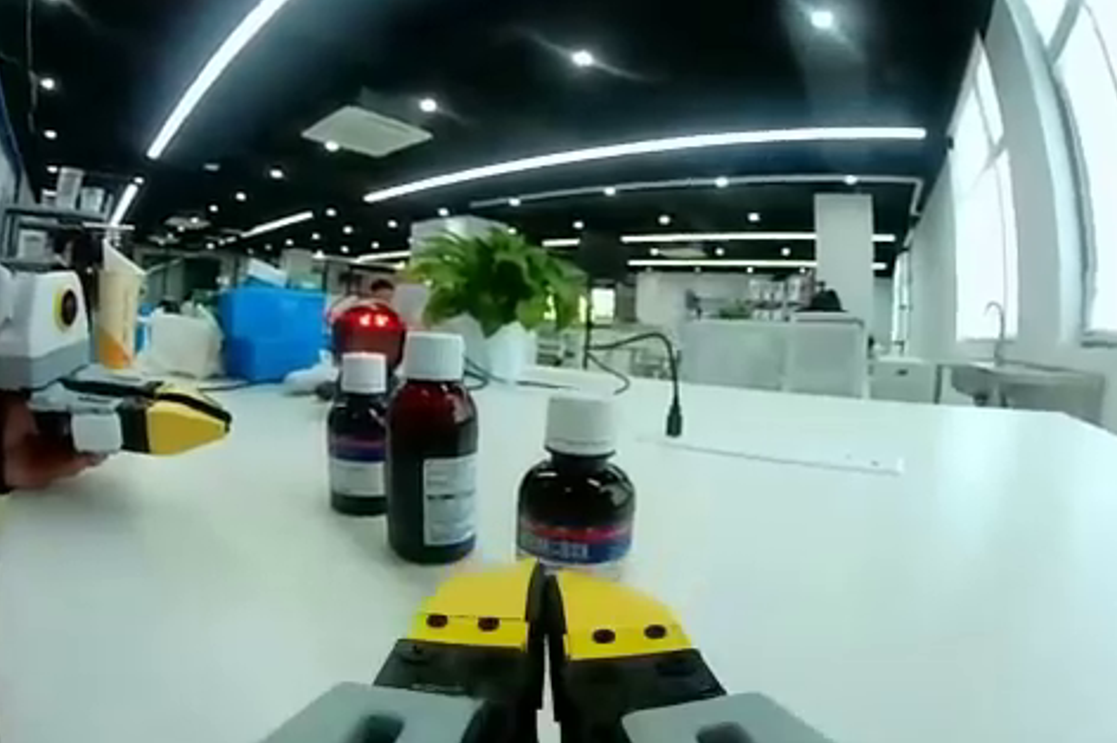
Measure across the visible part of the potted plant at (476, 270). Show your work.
Real span ≈ 26.6 cm
Endpoints: (441, 237), (536, 327)
Apparent span = √((536 − 441)² + (327 − 237)²) = 131 px
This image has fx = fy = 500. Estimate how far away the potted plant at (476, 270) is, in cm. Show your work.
Distance from the camera = focal length × real span ÷ apparent span = 500 × 26.6 ÷ 131 = 101.5 cm
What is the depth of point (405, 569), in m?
0.216
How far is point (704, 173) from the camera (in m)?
4.822
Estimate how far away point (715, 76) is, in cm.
322.1
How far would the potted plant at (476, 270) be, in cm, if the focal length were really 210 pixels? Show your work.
Distance from the camera = focal length × real span ÷ apparent span = 210 × 26.6 ÷ 131 = 42.6 cm
